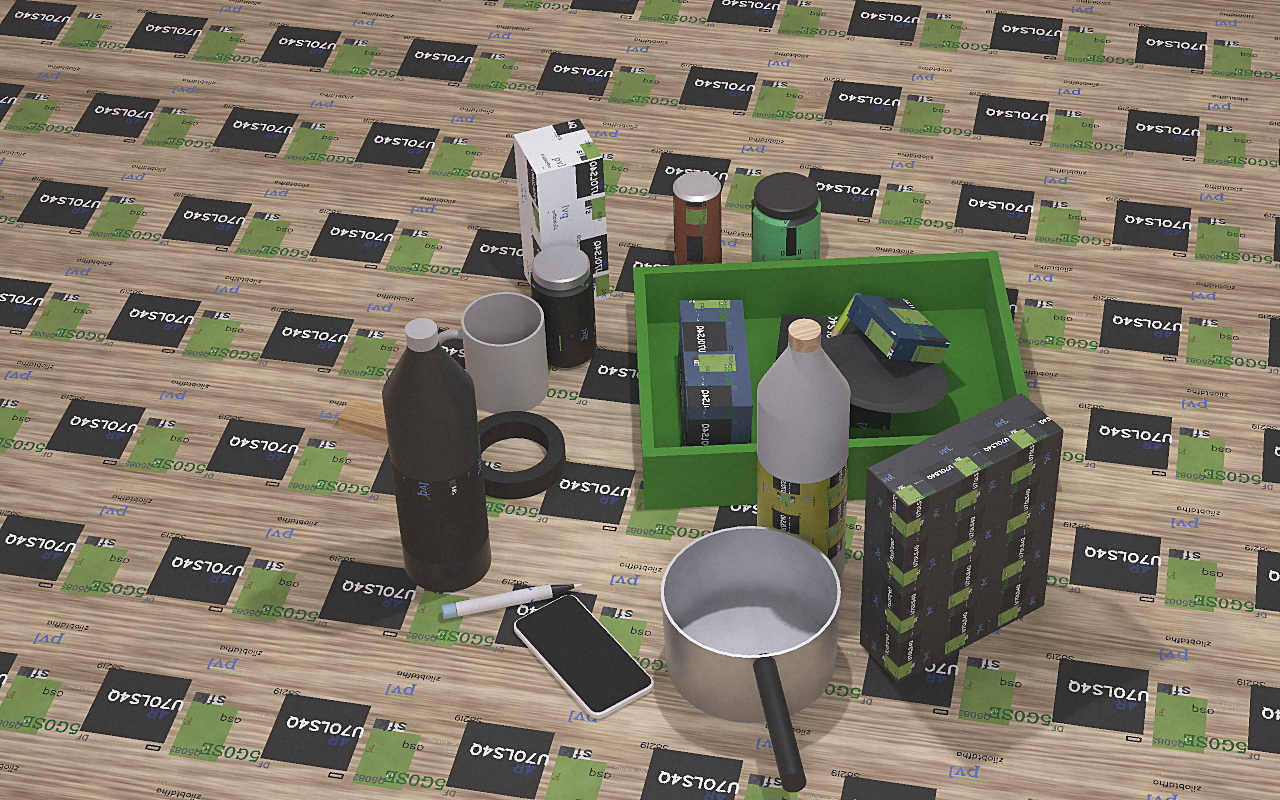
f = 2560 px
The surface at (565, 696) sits 2.45 meters from the camera.
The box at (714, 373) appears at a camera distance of 2.64 meters.
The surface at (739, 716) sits 2.42 meters from the camera.
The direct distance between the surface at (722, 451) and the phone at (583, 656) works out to 0.26 meters.
